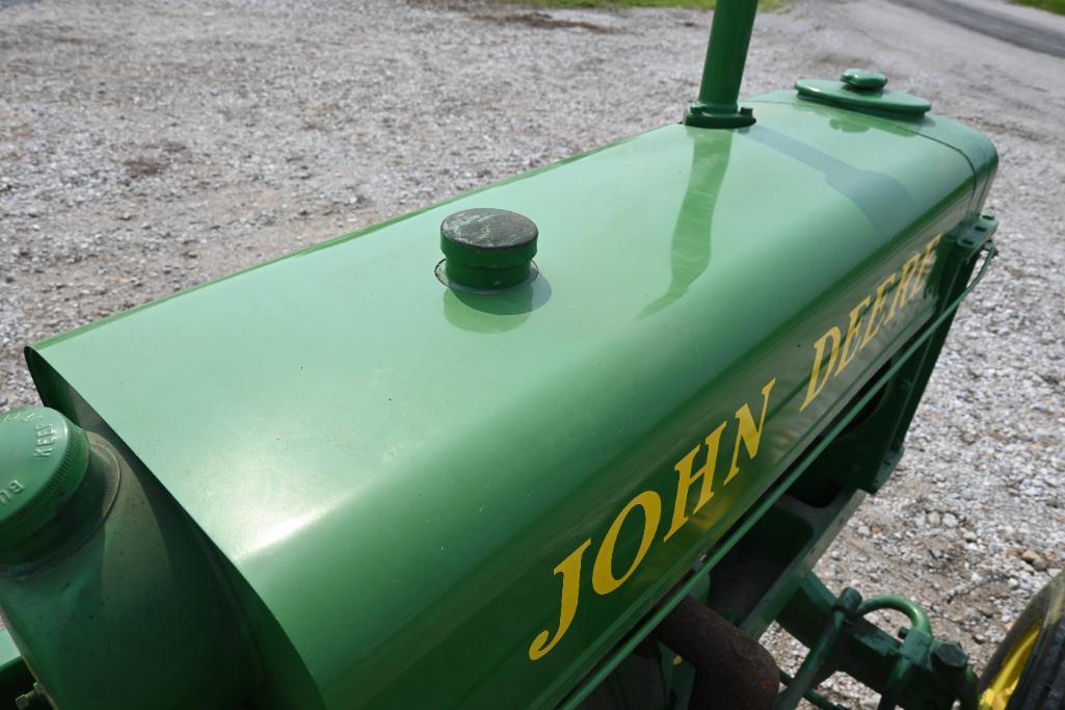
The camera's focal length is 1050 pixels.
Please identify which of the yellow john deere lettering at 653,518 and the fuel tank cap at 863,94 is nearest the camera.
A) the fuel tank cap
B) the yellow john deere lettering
B

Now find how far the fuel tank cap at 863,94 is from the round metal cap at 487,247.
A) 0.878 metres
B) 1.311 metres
A

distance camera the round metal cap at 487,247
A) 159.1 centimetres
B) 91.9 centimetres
B

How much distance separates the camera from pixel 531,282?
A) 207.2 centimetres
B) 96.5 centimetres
B

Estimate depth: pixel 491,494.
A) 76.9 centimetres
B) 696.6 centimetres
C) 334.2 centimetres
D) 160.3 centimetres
A

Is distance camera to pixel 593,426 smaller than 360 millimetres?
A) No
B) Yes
A

